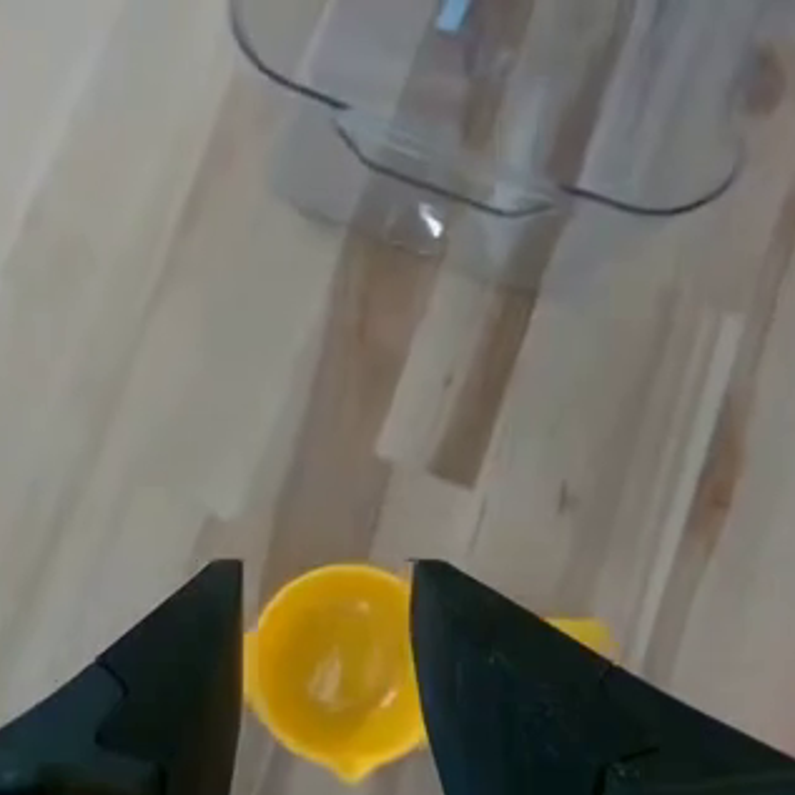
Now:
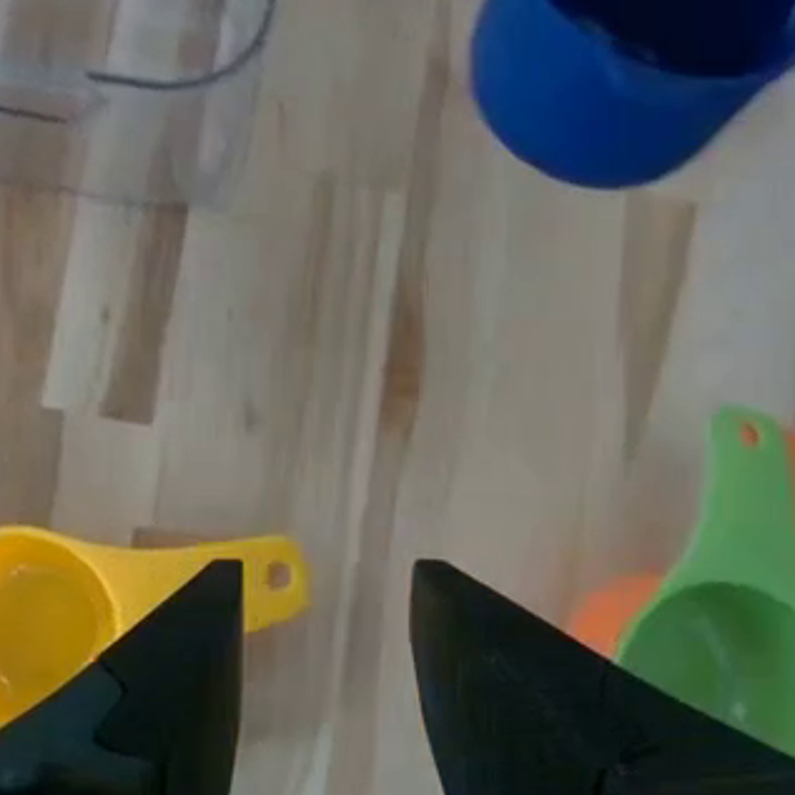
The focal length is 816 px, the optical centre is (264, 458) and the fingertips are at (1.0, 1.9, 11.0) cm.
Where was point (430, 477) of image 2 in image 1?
[727, 591]
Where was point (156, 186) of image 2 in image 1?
[519, 272]
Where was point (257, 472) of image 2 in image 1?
[563, 553]
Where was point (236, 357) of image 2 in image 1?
[560, 441]
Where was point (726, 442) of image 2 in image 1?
out of view
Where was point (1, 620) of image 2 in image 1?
[337, 647]
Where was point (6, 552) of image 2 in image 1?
[352, 587]
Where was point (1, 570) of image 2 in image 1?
[345, 602]
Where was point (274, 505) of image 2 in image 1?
[574, 587]
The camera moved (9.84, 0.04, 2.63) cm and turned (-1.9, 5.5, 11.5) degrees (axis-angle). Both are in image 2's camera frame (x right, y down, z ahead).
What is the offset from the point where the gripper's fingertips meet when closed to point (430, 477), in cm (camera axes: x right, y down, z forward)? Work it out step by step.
Same point in image 1: (727, 591)
Lens distortion: small
With the camera's turn undone = (727, 591) rotated by (1.9, -5.5, -11.5) degrees = (641, 475)
Shift in x = 641 - 430 = 211 px
Pixels from centre = 641 - 264 = 377 px
Depth = (focal length × move right - pixels from centre × move ahead) / shift = (816 × 9.84 - 377 × 2.63) / 211 = (8029.44 - 991.51) / 211 = 7037.93 / 211 = 33.4 cm
Right of the camera = (x - centre x) × depth / focal length = (430 - 264) × 33.4 / 816 = 6.8 cm
Down from the camera = (y - centre y) × depth / focal length = (477 - 458) × 33.4 / 816 = 0.8 cm
From the fingertips = (right, down, depth) - fingertips = (6.8, 0.8, 33.4) - (1.0, 1.9, 11.0) = (5.8, -1.1, 22.4) cm
If I closed now, would that point be between the fingertips? no
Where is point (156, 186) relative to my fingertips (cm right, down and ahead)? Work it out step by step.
Same point in image 1: (519, 272)
Lens distortion: small
With the camera's turn undone = (519, 272) rotated by (1.9, -5.5, -11.5) degrees = (394, 209)
Shift in x = 394 - 156 = 238 px
Pixels from centre = 394 - 264 = 130 px
Depth = (focal length × move right - pixels from centre × move ahead) / shift = (816 × 9.84 - 130 × 2.63) / 238 = (8029.44 - 341.9) / 238 = 7687.54 / 238 = 32.3 cm
Right of the camera = (x - centre x) × depth / focal length = (156 - 264) × 32.3 / 816 = -4.3 cm
Down from the camera = (y - centre y) × depth / focal length = (186 - 458) × 32.3 / 816 = -10.8 cm
From the fingertips = (right, down, depth) - fingertips = (-4.3, -10.8, 32.3) - (1.0, 1.9, 11.0) = (-5.3, -12.7, 21.3) cm
If I closed now, would that point be between the fingertips? no
